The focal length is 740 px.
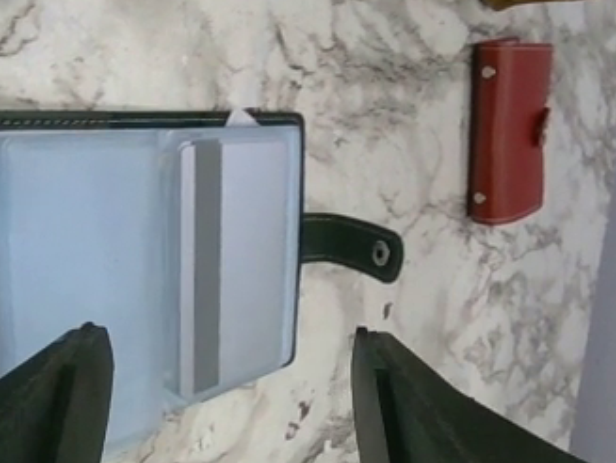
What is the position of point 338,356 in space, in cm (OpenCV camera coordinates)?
(1.4, 5.9, 35.0)

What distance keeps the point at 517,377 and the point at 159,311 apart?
0.416 metres

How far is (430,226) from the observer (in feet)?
1.366

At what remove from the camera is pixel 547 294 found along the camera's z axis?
621mm

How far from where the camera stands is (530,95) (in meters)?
0.451

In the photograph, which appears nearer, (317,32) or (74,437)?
(74,437)

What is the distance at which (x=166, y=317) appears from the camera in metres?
0.237

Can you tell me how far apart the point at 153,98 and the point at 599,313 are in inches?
26.03

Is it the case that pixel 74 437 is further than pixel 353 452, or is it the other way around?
pixel 353 452

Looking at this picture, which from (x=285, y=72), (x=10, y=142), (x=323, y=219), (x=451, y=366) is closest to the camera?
(x=10, y=142)

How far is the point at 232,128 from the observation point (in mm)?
255

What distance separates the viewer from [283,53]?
285 millimetres

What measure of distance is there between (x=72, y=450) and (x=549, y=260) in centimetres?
54.5

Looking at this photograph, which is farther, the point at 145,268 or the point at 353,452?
the point at 353,452

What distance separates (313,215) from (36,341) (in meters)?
0.142

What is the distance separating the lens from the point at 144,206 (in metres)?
0.225

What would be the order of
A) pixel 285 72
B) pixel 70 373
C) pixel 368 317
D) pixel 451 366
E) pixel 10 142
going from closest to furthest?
pixel 70 373
pixel 10 142
pixel 285 72
pixel 368 317
pixel 451 366

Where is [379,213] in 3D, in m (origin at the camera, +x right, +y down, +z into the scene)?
(0.035, -0.009, 0.366)

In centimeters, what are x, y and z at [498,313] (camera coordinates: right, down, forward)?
(13.4, 5.8, 52.9)

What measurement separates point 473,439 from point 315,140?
231mm

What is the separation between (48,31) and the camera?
19.8 centimetres

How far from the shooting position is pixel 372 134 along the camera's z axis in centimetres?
34.9

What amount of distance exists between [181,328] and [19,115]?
9.0cm
